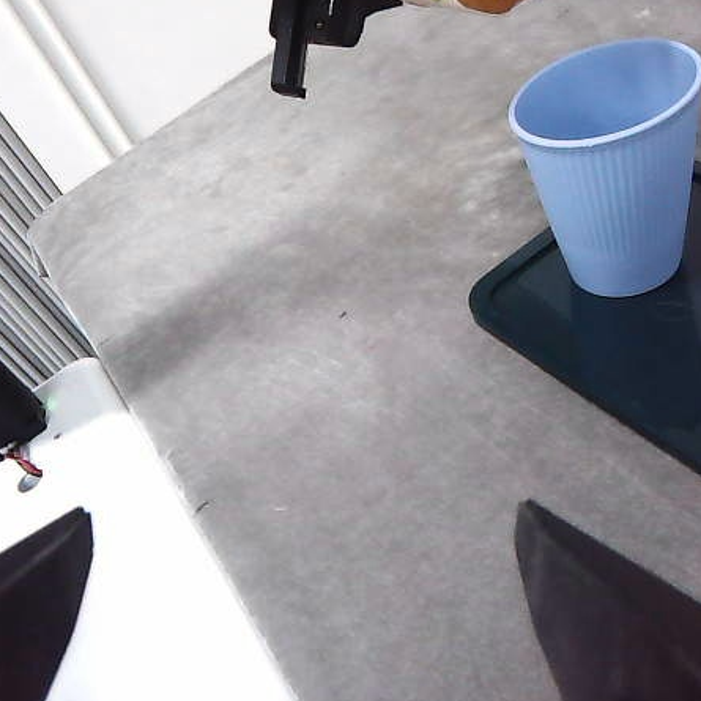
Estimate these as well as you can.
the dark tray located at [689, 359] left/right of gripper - Right
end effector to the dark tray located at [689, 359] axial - 20.3 cm
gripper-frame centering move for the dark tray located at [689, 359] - Right by 17.8 cm; down by 4.9 cm
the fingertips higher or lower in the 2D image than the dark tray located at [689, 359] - Lower
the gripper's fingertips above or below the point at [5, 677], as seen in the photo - Above
